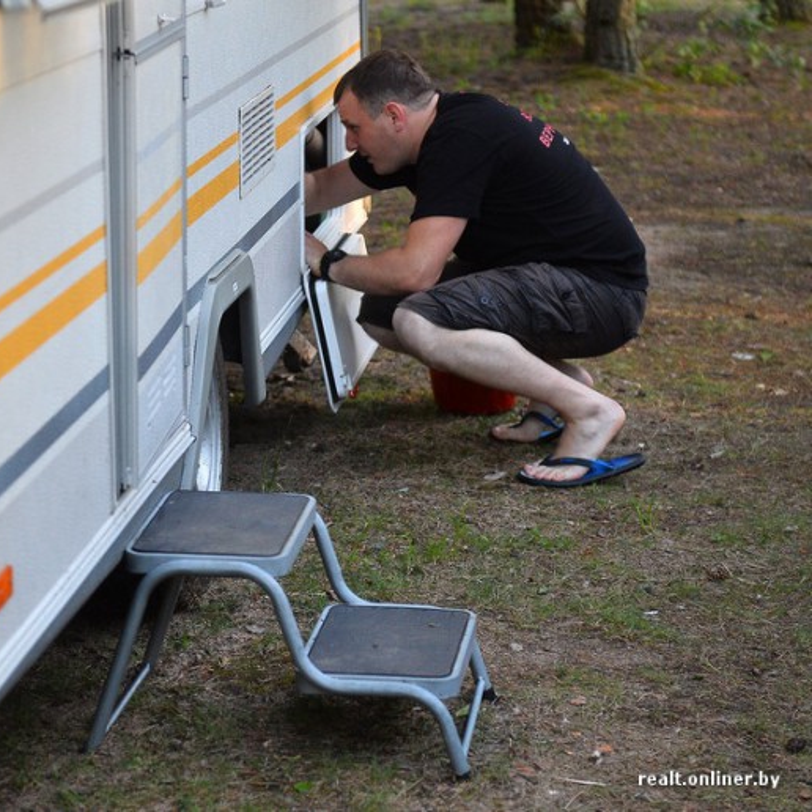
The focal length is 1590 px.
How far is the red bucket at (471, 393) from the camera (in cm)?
588.3
